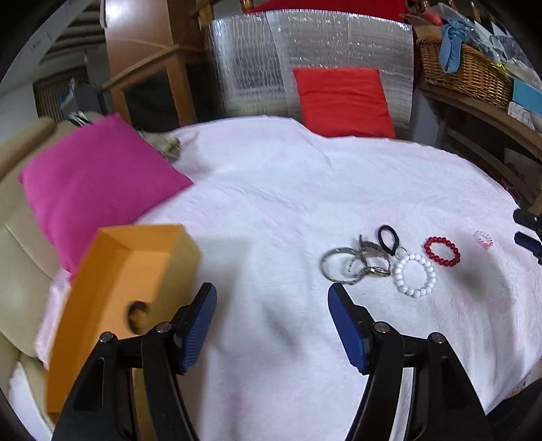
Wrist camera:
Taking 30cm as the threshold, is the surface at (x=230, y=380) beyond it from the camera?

No

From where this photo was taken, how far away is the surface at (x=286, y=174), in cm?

45.0

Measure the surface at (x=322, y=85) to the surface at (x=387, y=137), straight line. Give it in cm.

35.4

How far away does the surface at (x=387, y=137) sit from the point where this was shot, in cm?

69.9

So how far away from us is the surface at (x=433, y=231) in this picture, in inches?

10.3

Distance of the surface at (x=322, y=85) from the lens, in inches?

28.0

